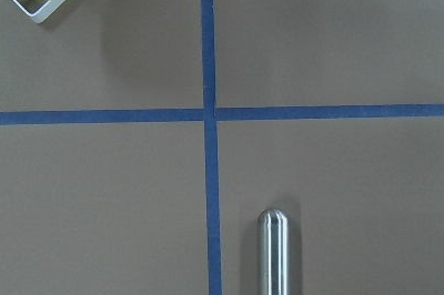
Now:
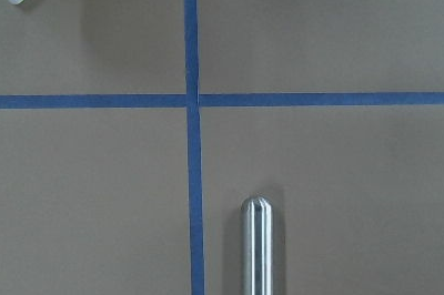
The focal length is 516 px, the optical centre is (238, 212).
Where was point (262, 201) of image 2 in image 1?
[278, 213]
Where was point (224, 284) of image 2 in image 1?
out of view
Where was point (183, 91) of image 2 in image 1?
[201, 105]
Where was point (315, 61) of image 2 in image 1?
[331, 74]
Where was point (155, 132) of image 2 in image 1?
[174, 146]
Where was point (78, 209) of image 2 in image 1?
[99, 221]
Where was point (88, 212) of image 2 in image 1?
[108, 224]
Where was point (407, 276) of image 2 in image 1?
[424, 287]
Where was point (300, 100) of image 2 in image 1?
[316, 113]
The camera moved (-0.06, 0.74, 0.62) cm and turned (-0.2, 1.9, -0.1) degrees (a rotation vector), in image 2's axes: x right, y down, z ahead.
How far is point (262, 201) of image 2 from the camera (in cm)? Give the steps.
In image 1: (278, 213)
Lens distortion: small
With the camera's turn undone = (278, 213) rotated by (0.2, -1.9, 0.1) degrees = (261, 211)
Shift in y = 211 - 201 = 10 px
Pixels from centre = 211 - 212 = -1 px
Depth = (focal length * move down - pixels from centre * move ahead) / shift = (516 * 0.74 - (-1) * 0.62) / 10 = (381.84 - (-0.62)) / 10 = 382.46 / 10 = 38.2 cm
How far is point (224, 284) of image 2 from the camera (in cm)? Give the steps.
In image 1: out of view, so can't triangulate
Estimated depth ≈ 38.7 cm
